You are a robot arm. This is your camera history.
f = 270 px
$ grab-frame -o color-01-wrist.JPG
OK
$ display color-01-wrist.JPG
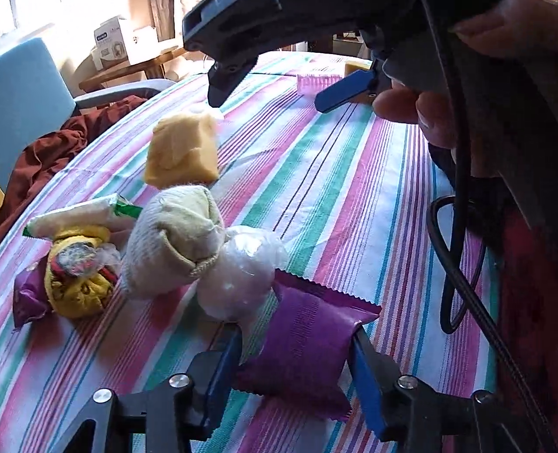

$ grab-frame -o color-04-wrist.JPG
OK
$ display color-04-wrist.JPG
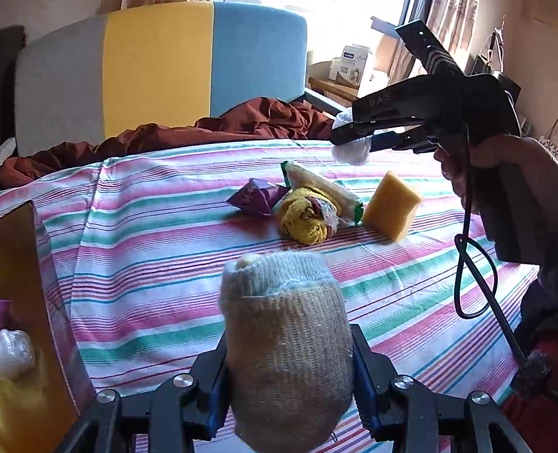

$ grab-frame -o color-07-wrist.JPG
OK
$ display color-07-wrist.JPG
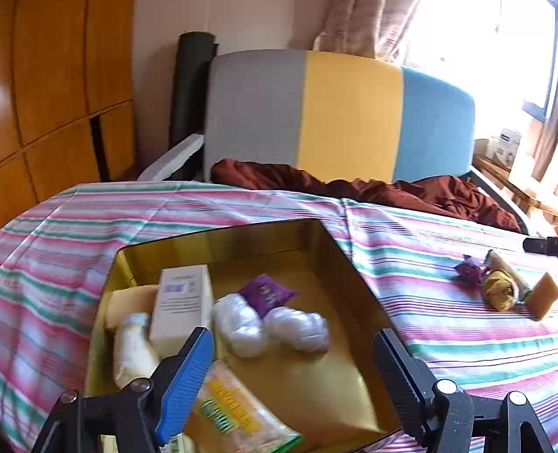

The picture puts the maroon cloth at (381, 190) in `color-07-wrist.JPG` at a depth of 533mm.
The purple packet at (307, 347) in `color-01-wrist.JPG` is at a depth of 103mm.
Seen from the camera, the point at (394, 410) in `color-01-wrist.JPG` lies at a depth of 60mm.
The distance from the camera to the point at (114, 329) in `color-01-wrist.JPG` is 141mm.
